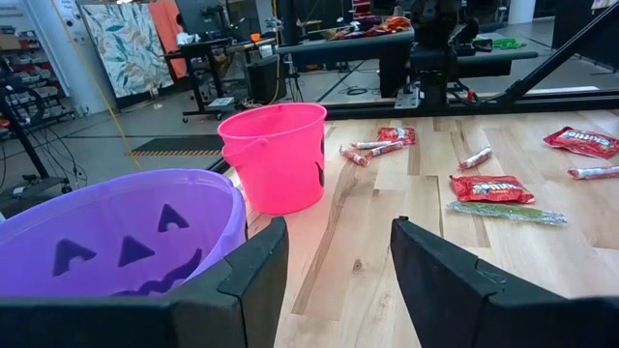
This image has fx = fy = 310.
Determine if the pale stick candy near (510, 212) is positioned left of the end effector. No.
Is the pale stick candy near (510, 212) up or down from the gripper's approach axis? Down.
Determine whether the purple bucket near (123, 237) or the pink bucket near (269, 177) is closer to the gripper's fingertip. The purple bucket.
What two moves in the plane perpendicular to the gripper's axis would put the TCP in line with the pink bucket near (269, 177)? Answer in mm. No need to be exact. Left: 64 mm, down: 76 mm.
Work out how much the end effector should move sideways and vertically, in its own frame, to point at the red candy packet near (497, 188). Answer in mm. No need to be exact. Right: 220 mm, down: 92 mm.
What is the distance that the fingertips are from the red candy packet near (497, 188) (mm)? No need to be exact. 357 mm.
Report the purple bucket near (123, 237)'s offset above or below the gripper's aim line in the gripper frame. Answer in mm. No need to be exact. Down: 78 mm.
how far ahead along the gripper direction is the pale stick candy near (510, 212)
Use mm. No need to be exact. 225 mm.
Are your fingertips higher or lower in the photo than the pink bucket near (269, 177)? Lower.
